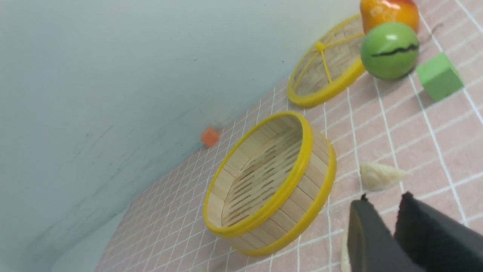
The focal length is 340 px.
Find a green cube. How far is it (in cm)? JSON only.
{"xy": [438, 74], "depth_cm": 38.7}
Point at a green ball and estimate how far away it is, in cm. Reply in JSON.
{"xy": [389, 48], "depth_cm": 44.9}
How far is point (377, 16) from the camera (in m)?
0.498
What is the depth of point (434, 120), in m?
0.398
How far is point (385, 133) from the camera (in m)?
0.444
